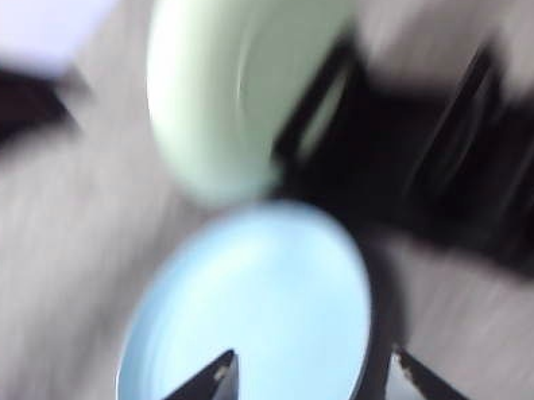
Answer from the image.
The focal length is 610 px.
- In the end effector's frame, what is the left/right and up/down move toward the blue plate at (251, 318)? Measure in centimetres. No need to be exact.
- left by 4 cm; down by 13 cm
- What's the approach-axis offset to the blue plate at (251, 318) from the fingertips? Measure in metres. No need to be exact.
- approx. 0.27 m
